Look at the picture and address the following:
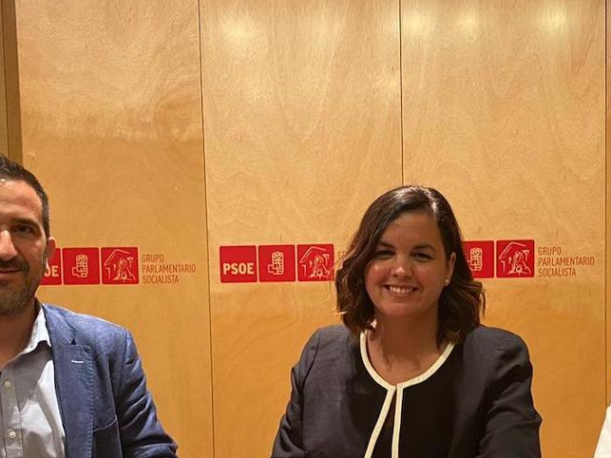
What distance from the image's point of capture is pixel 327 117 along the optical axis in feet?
13.0

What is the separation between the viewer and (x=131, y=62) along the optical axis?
13.3 feet

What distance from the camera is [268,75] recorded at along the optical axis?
398 centimetres

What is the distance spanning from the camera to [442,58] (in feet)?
12.8

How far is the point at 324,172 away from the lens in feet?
13.1

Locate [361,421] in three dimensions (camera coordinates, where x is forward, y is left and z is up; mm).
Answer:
(2027, -133, -457)

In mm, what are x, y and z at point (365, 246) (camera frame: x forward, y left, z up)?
(2130, -149, -44)

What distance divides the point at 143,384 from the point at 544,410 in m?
2.34

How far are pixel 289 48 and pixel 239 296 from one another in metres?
1.16

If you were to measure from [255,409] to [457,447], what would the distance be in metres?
2.25

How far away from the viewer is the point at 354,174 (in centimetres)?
397

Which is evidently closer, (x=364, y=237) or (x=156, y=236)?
(x=364, y=237)

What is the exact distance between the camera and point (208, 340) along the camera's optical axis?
13.4 ft

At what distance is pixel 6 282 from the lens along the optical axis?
7.04ft

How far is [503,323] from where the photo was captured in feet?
13.0

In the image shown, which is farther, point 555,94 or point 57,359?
point 555,94

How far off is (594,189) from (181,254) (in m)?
1.94

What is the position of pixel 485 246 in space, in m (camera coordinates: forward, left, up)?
(3.93, -0.83, -0.08)

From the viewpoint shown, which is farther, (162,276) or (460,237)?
(162,276)

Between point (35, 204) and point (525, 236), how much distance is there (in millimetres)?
2377

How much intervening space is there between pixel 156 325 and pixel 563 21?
7.70ft
